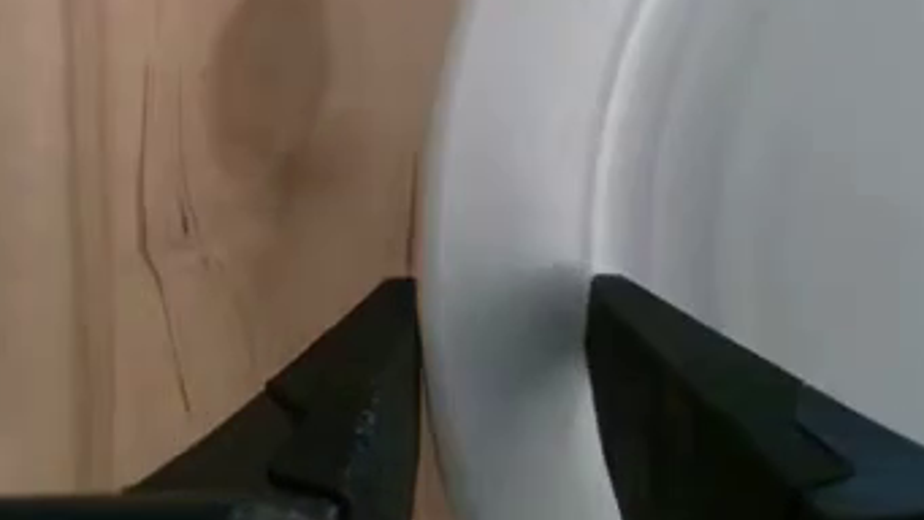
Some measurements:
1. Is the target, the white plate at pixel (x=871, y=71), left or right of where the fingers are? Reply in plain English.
Right, I think.
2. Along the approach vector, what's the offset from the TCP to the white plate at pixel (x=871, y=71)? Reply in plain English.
Estimated 0.013 meters.
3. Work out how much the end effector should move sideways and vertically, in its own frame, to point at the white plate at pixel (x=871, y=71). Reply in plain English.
It's 0.044 meters right and 0.027 meters up.
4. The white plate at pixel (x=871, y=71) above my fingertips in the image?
Yes.
